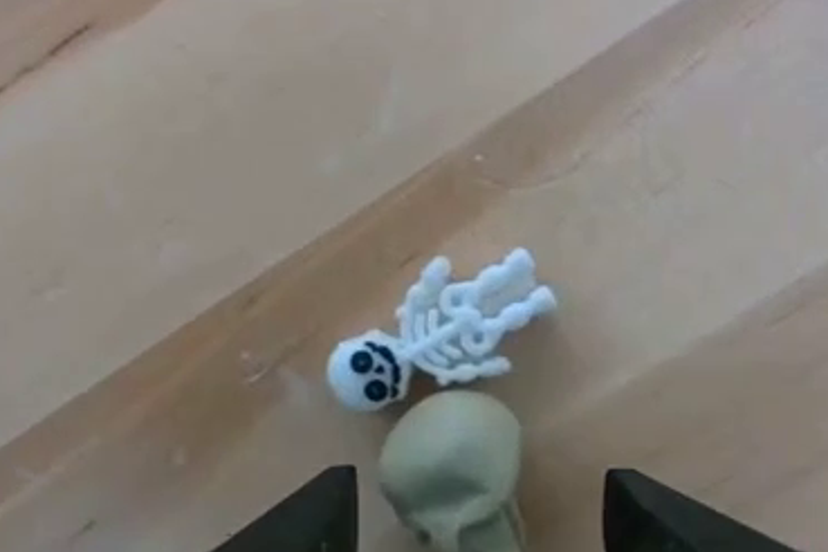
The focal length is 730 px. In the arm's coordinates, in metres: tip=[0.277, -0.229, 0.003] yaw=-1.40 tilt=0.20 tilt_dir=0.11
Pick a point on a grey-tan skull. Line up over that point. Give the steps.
Grey-tan skull: pixel (456, 483)
Where the gripper would land: (484, 499)
Gap right in the picture ≈ -0.005 m
Gap up in the picture ≈ 0.005 m
Picture right, in the arm's axes = (cos(yaw), sin(yaw)) = (cos(-1.40), sin(-1.40)) = (0.170, -0.985)
Picture up, in the arm's axes = (-sin(yaw), cos(yaw)) = (0.985, 0.170)
Move = gap right × picture right + gap up × picture up = -0.005 × (0.170, -0.985) + 0.005 × (0.985, 0.170) = (0.004, 0.006) m
Target = tip + move = (0.277, -0.229) + (0.004, 0.006) = (0.281, -0.223) m
Length of the move = √(0.004² + 0.006²) = 0.007 m
Lined up before the move (within 0.02 m)? 0.007 < 0.02, so yes
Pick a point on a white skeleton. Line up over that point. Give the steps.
White skeleton: pixel (452, 328)
Where the gripper would land: (484, 499)
Gap right in the picture ≈ -0.006 m
Gap up in the picture ≈ 0.025 m
Picture right, in the arm's axes = (cos(yaw), sin(yaw)) = (cos(-1.40), sin(-1.40)) = (0.170, -0.985)
Picture up, in the arm's axes = (-sin(yaw), cos(yaw)) = (0.985, 0.170)
Move = gap right × picture right + gap up × picture up = -0.006 × (0.170, -0.985) + 0.025 × (0.985, 0.170) = (0.024, 0.010) m
Target = tip + move = (0.277, -0.229) + (0.024, 0.010) = (0.301, -0.219) m
Length of the move = √(0.024² + 0.010²) = 0.026 m
Lined up before the move (within 0.02 m)? 0.026 ≥ 0.02, so no
